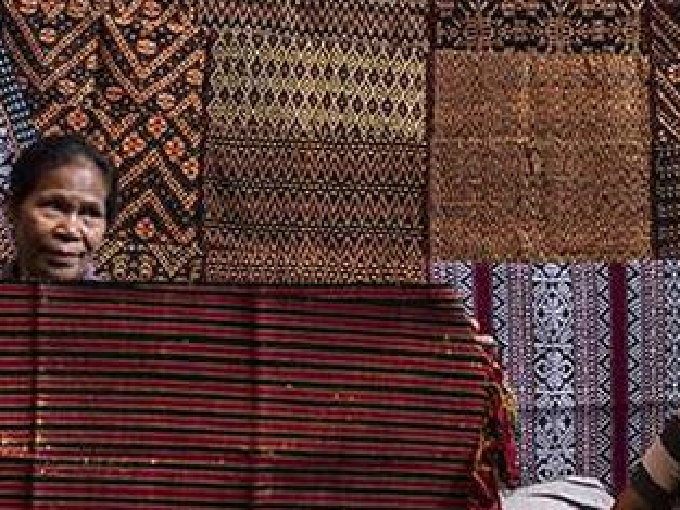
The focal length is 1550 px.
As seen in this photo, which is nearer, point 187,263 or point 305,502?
point 305,502

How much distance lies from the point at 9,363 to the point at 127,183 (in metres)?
2.75

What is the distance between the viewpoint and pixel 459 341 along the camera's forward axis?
2661mm

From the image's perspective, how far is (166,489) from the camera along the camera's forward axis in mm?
2643

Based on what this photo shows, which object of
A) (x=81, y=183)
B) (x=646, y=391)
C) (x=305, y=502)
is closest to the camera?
(x=305, y=502)

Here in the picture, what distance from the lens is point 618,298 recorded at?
531cm

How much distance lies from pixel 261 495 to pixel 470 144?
2.97 meters

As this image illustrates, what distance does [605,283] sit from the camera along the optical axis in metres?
5.31

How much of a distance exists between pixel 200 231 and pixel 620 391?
1.56m

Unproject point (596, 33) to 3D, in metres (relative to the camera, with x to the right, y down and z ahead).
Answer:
(0.89, -0.77, 5.37)

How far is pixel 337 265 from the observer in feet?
17.8

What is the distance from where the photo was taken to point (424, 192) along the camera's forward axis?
5.44m

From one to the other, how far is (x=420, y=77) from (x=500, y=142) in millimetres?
363

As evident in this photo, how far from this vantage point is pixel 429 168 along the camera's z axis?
5.45m

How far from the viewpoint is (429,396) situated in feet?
8.68

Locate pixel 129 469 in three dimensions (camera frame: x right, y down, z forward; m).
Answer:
(-0.36, 0.37, 2.65)

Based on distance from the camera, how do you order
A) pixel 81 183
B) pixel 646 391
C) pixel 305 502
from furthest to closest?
1. pixel 646 391
2. pixel 81 183
3. pixel 305 502

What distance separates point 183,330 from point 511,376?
111 inches

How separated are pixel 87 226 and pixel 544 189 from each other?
7.32ft

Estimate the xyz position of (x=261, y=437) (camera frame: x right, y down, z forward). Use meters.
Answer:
(-0.13, 0.31, 2.64)

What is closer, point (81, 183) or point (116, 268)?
point (81, 183)

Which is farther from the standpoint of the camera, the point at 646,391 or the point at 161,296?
the point at 646,391

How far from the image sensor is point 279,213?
5.42 meters
